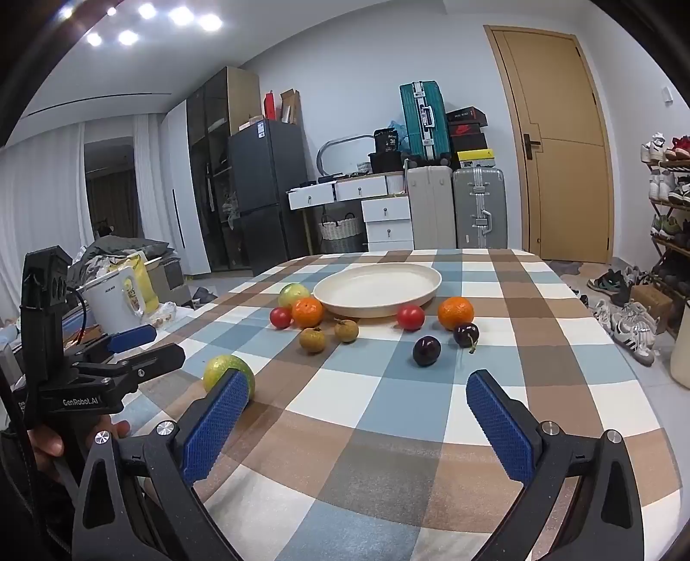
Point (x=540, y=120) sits 138 cm from the camera.
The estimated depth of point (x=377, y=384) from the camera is 23 cm.
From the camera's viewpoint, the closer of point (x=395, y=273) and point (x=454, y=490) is point (x=454, y=490).
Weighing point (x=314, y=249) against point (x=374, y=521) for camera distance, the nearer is point (x=374, y=521).
